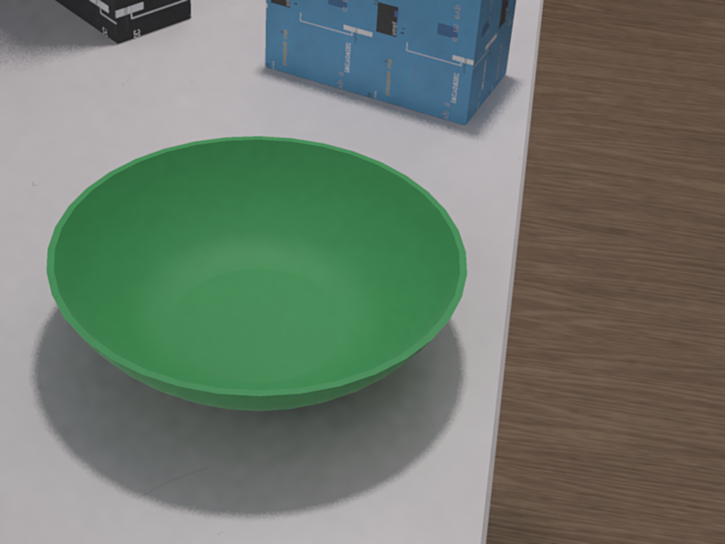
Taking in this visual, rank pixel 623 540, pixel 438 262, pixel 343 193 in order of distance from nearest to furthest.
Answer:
pixel 438 262
pixel 343 193
pixel 623 540

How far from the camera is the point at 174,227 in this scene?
0.610 meters

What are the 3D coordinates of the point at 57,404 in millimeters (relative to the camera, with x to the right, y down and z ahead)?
(-123, 53, 541)

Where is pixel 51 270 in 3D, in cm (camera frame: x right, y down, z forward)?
(-12.5, 0.0, 53.8)

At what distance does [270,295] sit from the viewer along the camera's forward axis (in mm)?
596

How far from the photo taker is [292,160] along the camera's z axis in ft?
2.044

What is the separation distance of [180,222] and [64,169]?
0.093m

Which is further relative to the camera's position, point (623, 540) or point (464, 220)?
point (623, 540)

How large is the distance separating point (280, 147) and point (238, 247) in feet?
0.165

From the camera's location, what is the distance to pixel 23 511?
0.497 meters

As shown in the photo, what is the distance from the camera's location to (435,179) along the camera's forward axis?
2.235 feet

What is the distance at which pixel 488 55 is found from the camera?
71.9cm

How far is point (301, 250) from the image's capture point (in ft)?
2.025

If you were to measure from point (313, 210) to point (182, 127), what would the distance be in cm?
12.0

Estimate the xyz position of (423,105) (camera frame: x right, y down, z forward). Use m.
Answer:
(0.033, -0.090, 0.726)

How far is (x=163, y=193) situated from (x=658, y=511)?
1.185 metres

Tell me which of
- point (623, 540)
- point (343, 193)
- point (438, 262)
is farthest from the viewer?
point (623, 540)

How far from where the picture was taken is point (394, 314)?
1.896 feet

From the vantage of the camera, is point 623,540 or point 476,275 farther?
point 623,540

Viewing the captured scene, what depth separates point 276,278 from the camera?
60.6cm

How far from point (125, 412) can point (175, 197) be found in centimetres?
11.6

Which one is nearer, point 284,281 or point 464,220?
point 284,281

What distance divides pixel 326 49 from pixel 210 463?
0.292 m
